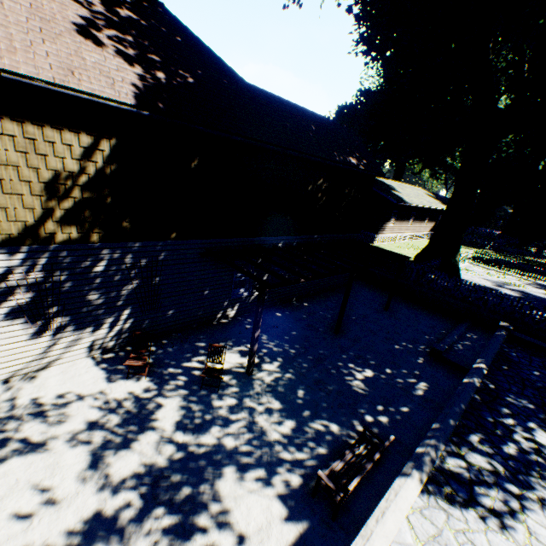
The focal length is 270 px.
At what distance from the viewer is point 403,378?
31.7ft

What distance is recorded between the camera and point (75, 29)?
6.76 metres

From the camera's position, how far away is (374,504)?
5.59 meters

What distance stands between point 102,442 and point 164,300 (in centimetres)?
429

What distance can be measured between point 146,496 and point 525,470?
770cm

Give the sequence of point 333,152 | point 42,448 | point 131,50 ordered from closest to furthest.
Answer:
point 42,448 < point 131,50 < point 333,152

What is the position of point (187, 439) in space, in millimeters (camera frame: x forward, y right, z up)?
(6250, -1963, -3818)

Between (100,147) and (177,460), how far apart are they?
738 centimetres

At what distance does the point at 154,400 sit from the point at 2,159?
20.8ft

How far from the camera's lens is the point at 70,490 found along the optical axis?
4992 millimetres

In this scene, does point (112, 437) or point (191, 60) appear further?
point (191, 60)

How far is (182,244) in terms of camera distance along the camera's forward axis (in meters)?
8.95

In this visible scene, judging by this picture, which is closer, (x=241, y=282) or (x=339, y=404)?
(x=339, y=404)

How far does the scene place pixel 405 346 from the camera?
38.5 ft

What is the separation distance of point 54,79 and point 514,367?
15.4 metres

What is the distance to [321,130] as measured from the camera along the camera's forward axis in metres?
13.3

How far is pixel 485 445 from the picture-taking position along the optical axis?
6.19 m

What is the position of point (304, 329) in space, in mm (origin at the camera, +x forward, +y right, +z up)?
(11711, 1372, -2434)

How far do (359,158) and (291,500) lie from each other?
14.5 m

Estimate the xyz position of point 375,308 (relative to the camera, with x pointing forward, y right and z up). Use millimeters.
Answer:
(15102, 5687, -1958)

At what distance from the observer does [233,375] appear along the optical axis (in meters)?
8.41

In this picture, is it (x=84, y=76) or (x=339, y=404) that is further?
(x=339, y=404)

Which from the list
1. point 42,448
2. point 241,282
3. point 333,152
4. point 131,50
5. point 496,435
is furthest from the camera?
point 241,282
